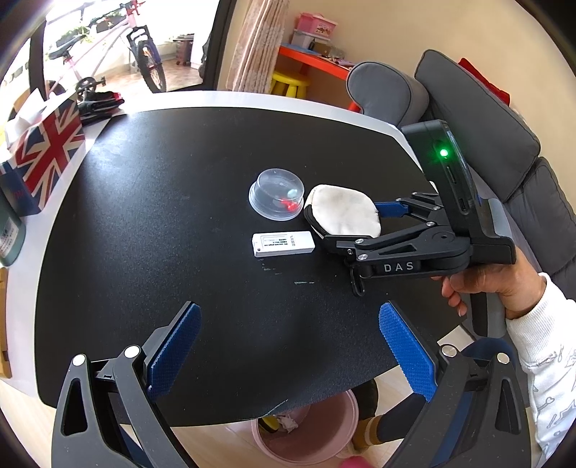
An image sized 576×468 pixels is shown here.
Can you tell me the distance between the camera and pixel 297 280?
0.195m

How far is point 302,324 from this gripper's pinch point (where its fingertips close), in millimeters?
54

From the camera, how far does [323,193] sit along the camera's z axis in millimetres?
234

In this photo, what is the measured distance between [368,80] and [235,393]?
2.581 ft

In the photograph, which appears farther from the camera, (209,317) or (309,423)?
(309,423)

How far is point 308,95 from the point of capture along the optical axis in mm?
1378

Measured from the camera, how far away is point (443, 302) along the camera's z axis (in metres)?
0.231

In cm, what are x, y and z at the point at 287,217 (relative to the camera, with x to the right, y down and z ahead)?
(-0.2, -2.8, 22.6)

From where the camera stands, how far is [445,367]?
0.184 feet

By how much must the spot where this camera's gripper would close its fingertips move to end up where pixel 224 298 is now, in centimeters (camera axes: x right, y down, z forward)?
(-5.2, 0.8, 3.7)

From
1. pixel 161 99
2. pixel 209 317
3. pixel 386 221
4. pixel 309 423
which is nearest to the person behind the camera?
pixel 209 317

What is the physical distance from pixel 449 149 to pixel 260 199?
172 millimetres

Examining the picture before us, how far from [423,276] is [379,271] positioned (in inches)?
1.28

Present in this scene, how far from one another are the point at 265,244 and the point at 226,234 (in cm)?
3.8

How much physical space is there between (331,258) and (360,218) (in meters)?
0.056

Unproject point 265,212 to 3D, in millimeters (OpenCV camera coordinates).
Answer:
(-25, -32, 220)

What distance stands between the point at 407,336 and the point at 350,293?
12.2 centimetres

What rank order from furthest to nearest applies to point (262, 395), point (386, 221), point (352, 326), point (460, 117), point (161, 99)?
point (460, 117) > point (161, 99) > point (386, 221) > point (352, 326) > point (262, 395)

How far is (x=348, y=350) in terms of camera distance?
0.171m

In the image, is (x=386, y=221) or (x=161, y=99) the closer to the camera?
(x=386, y=221)

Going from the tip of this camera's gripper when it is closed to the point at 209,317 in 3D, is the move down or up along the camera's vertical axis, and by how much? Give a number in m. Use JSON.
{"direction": "down", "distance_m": 0.021}

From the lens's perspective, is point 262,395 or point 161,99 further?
point 161,99

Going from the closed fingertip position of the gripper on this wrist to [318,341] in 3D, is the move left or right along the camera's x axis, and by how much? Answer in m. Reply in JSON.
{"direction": "right", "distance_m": 0.024}

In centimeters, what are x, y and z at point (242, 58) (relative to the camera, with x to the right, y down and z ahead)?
(-26.9, -104.9, 89.3)

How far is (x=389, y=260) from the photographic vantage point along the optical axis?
0.141m

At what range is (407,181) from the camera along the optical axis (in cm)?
36.3

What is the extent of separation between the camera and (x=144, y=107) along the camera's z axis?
0.289 m
